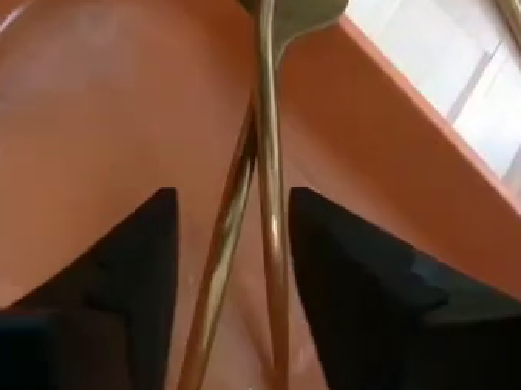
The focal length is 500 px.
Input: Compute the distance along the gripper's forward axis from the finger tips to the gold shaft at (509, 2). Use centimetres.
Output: 9.9 centimetres
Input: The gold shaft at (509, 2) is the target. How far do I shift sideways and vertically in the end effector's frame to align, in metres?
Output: Right: 0.112 metres / up: 0.034 metres
